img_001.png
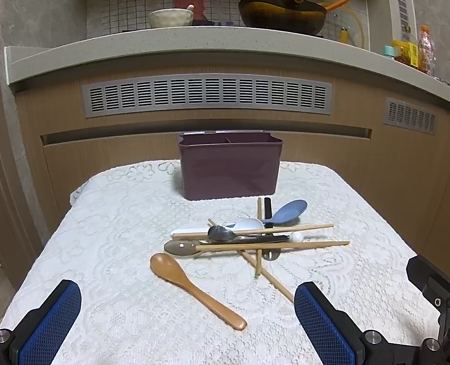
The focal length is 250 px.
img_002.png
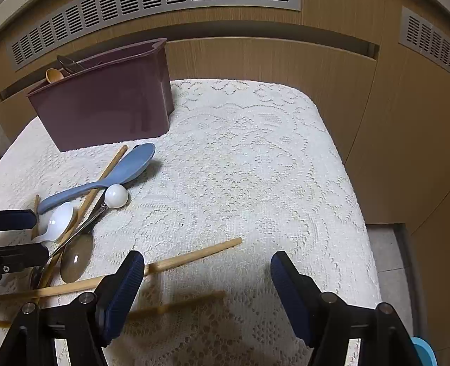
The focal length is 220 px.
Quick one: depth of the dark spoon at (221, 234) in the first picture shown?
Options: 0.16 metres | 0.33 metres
0.33 metres
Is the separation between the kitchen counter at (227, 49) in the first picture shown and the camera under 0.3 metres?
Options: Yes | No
No
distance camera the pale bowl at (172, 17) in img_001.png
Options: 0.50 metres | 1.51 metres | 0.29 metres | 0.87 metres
0.50 metres
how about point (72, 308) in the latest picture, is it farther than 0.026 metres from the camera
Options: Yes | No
Yes
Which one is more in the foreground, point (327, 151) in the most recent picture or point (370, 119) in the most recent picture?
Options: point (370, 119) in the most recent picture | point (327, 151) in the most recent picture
point (327, 151) in the most recent picture
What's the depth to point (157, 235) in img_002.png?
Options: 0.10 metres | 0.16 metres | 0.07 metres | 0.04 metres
0.16 metres
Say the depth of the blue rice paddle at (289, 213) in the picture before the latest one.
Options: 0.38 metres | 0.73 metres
0.38 metres
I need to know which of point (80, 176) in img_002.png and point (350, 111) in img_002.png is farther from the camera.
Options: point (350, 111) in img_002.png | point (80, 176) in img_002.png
point (350, 111) in img_002.png
